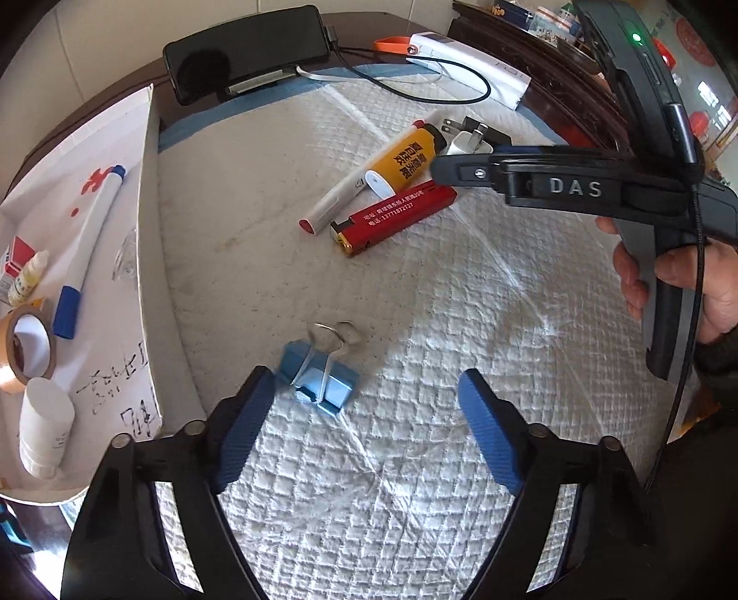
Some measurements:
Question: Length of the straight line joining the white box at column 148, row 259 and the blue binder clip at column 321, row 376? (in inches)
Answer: 4

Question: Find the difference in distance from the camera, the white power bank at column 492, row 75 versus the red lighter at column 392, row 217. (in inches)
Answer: 3

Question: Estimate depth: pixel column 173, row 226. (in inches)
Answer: 6

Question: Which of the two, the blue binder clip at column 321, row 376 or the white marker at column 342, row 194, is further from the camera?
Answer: white marker

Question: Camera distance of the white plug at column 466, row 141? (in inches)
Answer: 6

